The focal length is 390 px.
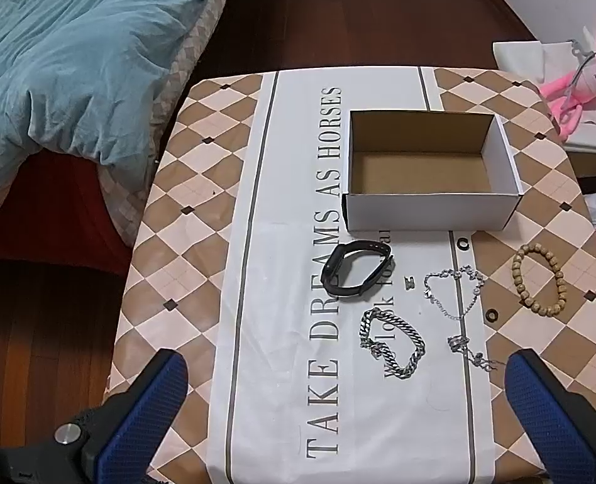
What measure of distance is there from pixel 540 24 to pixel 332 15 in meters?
0.877

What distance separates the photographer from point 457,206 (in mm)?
363

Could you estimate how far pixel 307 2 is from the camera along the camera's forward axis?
1565 mm

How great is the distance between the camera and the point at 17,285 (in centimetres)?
98.8

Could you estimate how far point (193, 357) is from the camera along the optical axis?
379 millimetres

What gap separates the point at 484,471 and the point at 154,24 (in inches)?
30.39

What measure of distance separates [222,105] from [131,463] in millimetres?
559

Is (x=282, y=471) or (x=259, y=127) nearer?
(x=282, y=471)

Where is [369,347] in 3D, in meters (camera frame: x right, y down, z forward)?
(0.068, 0.103, 0.359)

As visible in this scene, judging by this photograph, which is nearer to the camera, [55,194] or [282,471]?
[282,471]

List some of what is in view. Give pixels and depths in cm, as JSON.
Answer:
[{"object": "bench", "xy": [190, 214], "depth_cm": 46.6}, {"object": "blue duvet", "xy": [46, 63], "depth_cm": 44.5}, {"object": "open cardboard box", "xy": [429, 207], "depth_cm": 37.3}]

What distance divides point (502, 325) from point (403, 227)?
151 millimetres

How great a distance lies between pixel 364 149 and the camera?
473 mm

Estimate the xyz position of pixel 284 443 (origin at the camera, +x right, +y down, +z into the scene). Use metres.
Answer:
(-0.017, 0.187, 0.325)

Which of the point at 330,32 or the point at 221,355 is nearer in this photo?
the point at 221,355

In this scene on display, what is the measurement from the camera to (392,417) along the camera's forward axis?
1.060 feet

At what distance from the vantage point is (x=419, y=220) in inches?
15.47

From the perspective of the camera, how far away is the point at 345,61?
1.288 metres
